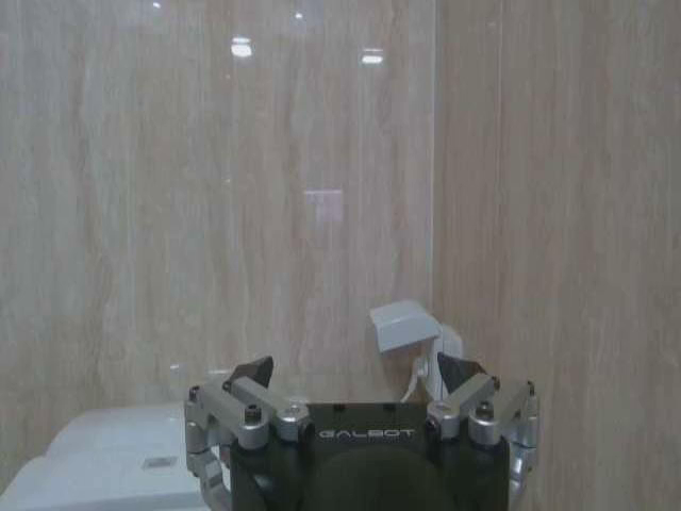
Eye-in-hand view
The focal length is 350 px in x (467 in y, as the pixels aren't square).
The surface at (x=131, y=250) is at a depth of 24.8 inches.
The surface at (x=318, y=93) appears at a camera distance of 26.3 inches.
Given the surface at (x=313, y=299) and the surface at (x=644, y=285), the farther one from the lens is the surface at (x=313, y=299).
